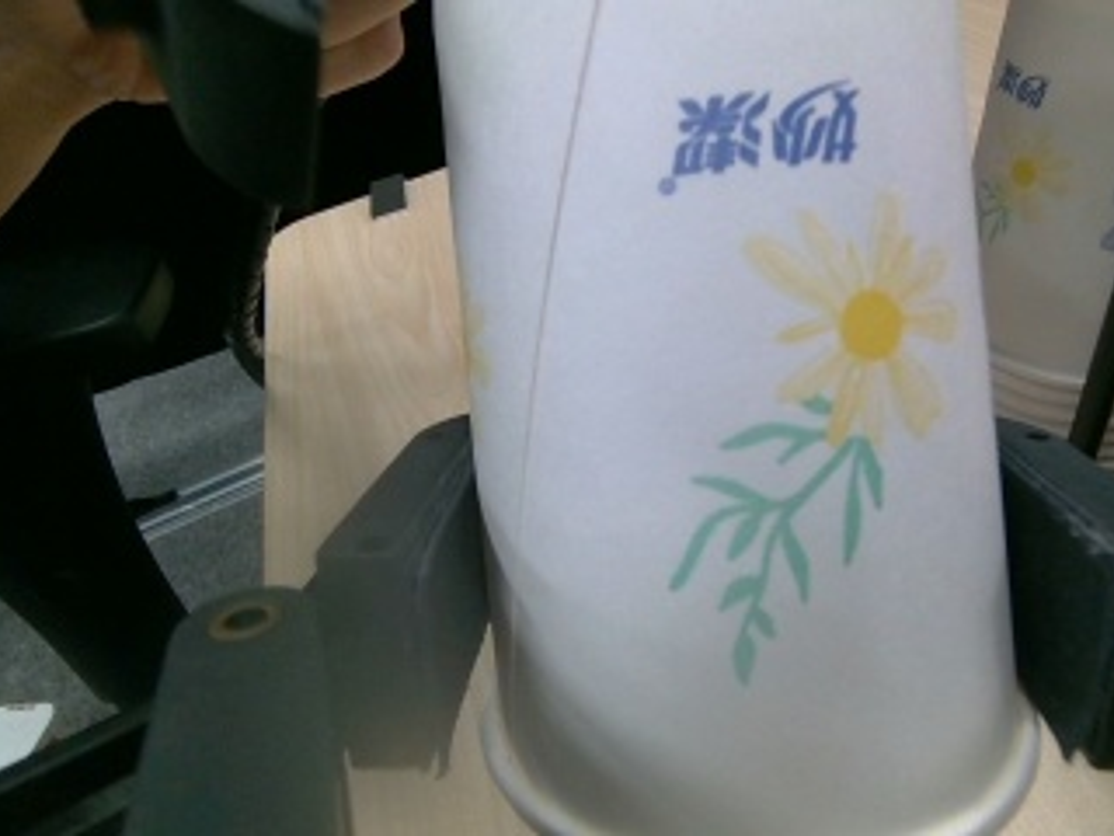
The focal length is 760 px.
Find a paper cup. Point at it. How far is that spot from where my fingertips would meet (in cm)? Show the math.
Where the fingertips would meet: at (722, 475), depth: about 11.2 cm
Paper cup: at (718, 235), depth: about 5.3 cm
Forward = object depth - fingertip depth = 5.3 - 11.2 = -5.9 cm
Right of the fingertips: about -0.5 cm
Down from the fingertips: about -2.1 cm
Total distance = sqrt(forward^2 + right^2 + down^2) = sqrt((-5.9)^2 + (-0.5)^2 + (-2.1)^2) = 6.3 cm
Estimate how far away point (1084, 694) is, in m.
0.063
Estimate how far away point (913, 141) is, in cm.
5.6
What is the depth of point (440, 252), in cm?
37.8
